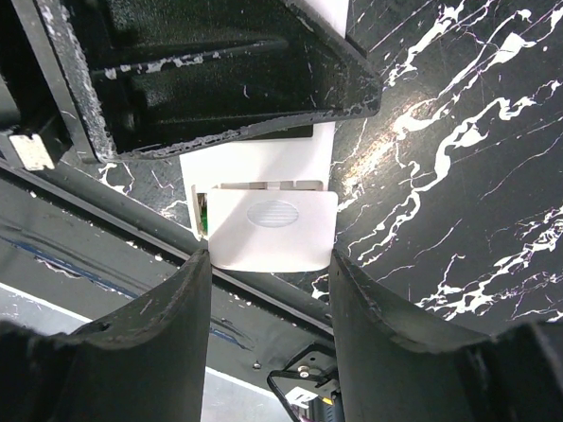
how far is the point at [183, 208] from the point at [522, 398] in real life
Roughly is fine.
Approx. 11 inches.
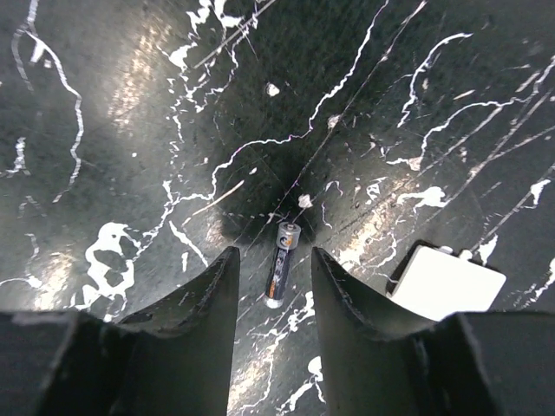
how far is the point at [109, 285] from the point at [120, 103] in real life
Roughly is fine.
Approx. 4 inches.
